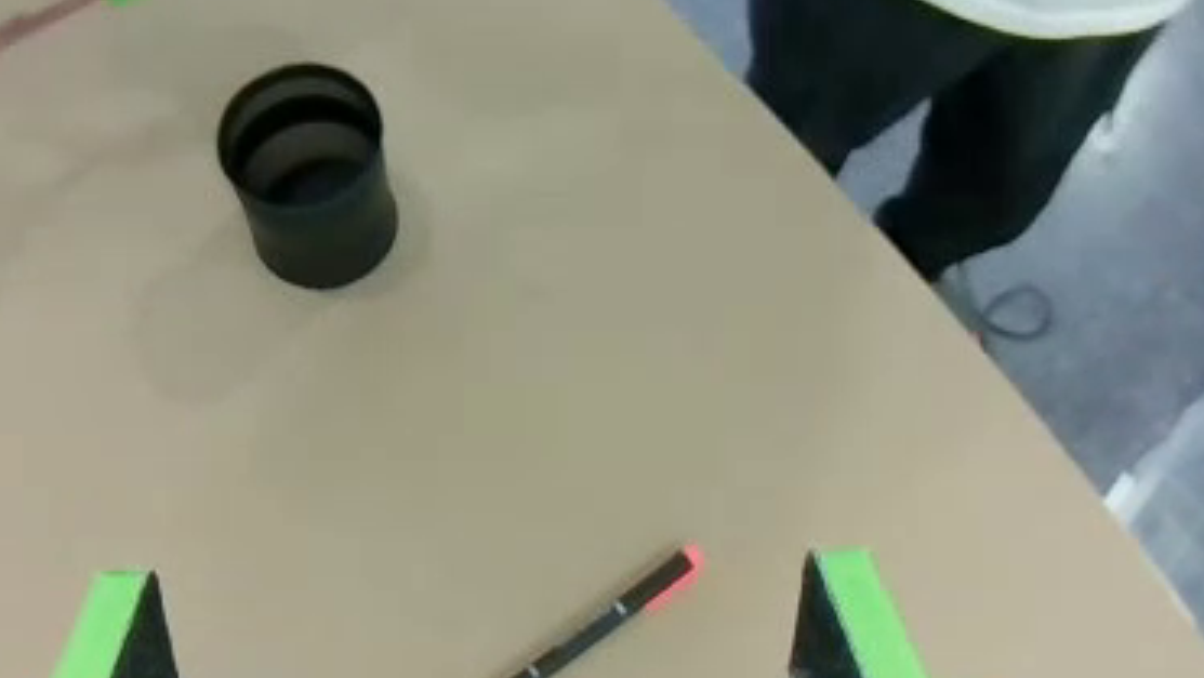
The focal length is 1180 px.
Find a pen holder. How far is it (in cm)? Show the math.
Position in the image: (303, 131)
Edges: (279, 73), (349, 282)
Size in pixels = sqrt((349 - 279)^2 + (282 - 73)^2) = 220 px
True size: about 11.8 cm
Distance = focal length * true size / size in pixels = 1180 * 11.8 / 220 = 63.3 cm
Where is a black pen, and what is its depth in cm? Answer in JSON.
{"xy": [683, 566], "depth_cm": 56.2}
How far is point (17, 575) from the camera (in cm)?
57.6
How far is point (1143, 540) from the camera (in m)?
1.35
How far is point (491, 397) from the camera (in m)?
0.61
